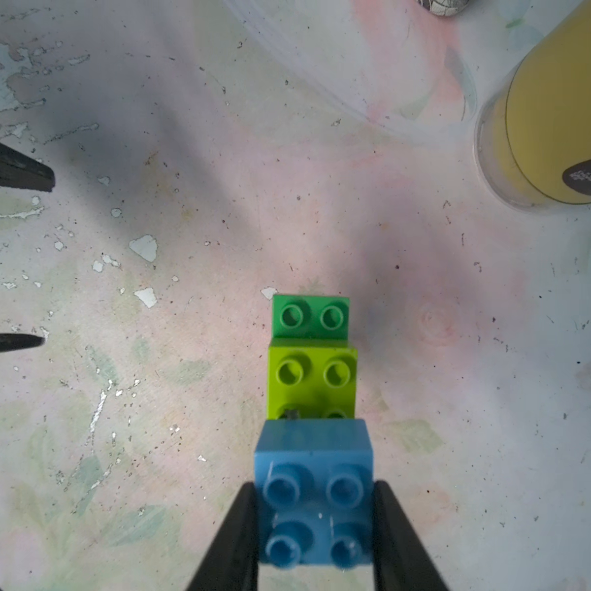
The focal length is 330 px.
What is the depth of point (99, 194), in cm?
25.6
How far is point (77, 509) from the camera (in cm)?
26.6
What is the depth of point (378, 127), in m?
0.276
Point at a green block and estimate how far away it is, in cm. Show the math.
Location: (311, 368)
Endpoints: (268, 378), (355, 380)
Apparent span = sqrt((355 - 268)^2 + (380 - 378)^2) = 87 px
Real span: about 2.9 cm
Distance from the camera = focal length * real span / apparent span = 330 * 2.9 / 87 = 11.0 cm
